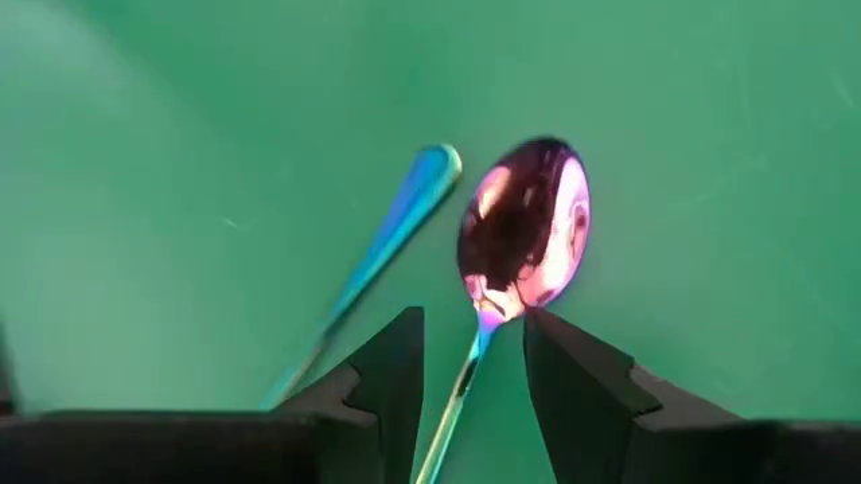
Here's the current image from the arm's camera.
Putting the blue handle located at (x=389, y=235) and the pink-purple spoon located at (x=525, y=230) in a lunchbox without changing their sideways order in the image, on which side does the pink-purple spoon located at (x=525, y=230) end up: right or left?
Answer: right
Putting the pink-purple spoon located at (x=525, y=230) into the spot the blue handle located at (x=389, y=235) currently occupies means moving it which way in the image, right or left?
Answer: left
